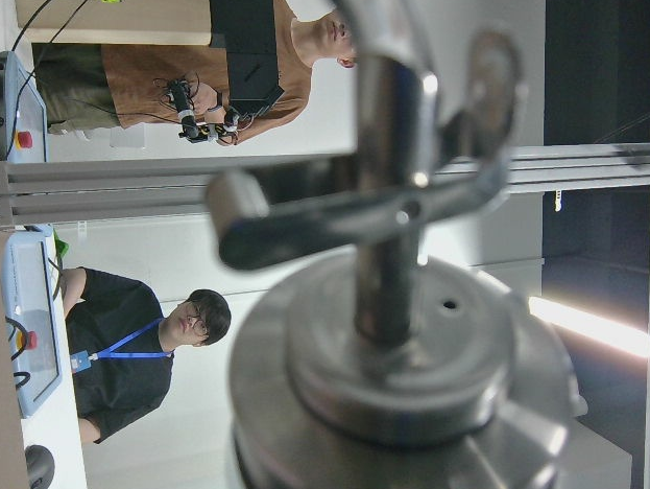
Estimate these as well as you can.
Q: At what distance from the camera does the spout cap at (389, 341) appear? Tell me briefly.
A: 13.4 centimeters from the camera.
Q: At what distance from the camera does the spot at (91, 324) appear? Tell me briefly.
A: 159.7 centimeters from the camera.
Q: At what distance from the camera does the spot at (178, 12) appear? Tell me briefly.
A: 111.8 centimeters from the camera.
